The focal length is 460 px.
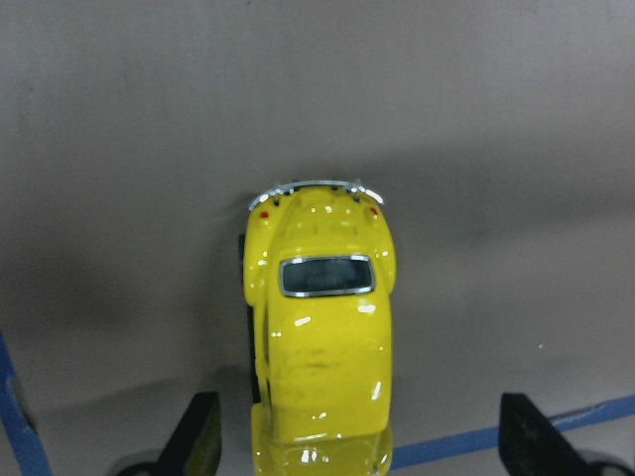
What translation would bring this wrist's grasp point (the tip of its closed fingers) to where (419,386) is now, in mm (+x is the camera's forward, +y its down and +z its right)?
(18, -1, 26)

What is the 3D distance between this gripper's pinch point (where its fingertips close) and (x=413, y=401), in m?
0.032

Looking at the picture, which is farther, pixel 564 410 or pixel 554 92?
pixel 564 410

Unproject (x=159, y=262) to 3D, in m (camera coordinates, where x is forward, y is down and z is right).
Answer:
(0.153, 0.007, -0.053)

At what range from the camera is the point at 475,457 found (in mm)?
191

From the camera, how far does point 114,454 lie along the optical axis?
0.169m

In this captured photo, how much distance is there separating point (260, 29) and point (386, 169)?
0.059m

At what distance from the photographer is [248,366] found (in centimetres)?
16.7

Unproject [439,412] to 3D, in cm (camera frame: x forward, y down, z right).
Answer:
(18.3, 6.9, 4.7)

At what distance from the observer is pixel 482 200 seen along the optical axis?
162mm

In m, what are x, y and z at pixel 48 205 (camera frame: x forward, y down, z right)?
(0.144, -0.011, -0.085)

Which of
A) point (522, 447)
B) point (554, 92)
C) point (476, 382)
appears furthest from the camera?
point (476, 382)

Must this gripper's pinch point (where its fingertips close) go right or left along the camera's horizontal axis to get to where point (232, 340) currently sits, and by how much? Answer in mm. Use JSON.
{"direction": "left", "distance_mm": 44}

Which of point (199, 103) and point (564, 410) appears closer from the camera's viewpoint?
point (199, 103)

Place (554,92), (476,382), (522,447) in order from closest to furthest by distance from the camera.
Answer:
(522,447), (554,92), (476,382)

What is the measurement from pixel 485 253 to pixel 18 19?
0.165 metres

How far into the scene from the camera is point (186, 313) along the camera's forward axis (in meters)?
0.159

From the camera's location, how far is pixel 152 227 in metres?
0.150

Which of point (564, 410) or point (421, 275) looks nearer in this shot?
point (421, 275)

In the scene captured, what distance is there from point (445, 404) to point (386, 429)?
0.154 feet

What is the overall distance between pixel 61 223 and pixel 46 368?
0.052 meters

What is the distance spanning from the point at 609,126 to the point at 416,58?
0.075 metres

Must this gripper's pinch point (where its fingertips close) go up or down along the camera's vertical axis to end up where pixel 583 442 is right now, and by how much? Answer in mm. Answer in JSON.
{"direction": "down", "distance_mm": 30}

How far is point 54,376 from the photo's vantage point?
0.158 m

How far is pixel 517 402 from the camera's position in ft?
0.449

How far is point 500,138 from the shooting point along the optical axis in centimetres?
15.8
